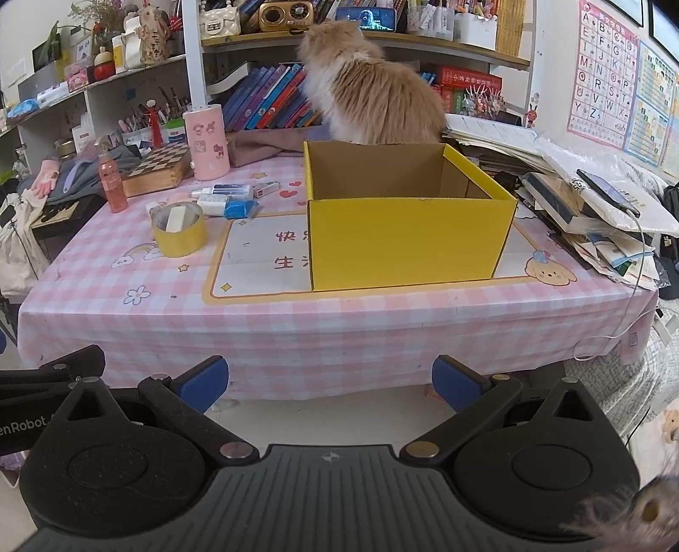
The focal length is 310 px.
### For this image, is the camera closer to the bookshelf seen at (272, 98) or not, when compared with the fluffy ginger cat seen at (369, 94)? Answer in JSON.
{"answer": false}

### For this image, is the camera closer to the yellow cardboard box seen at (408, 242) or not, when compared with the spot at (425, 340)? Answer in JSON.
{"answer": true}

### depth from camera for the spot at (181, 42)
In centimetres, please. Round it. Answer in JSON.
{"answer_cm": 65}

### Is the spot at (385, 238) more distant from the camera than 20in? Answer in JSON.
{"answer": false}

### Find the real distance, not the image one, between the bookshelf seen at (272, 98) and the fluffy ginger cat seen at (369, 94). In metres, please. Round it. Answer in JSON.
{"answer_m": 0.36}

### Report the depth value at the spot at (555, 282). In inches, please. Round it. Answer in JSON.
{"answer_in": 15}

